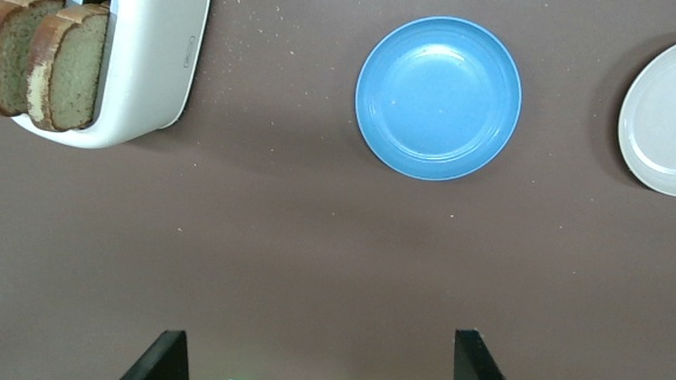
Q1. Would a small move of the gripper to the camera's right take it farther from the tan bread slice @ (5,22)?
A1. yes

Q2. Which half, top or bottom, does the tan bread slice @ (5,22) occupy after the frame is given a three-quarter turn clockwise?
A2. bottom

